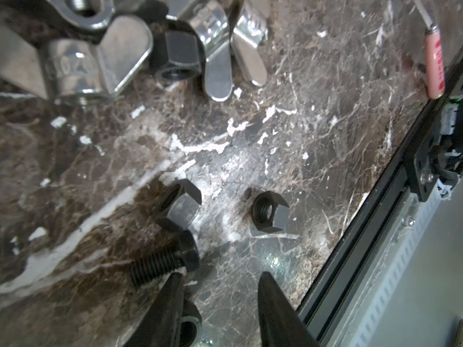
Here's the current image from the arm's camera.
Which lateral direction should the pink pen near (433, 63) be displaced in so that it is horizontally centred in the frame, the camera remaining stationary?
Left.
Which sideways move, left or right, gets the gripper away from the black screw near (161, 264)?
Right.
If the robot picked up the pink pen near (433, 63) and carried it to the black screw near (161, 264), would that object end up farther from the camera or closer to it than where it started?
Closer.
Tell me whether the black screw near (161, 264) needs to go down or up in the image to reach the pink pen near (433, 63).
Up.
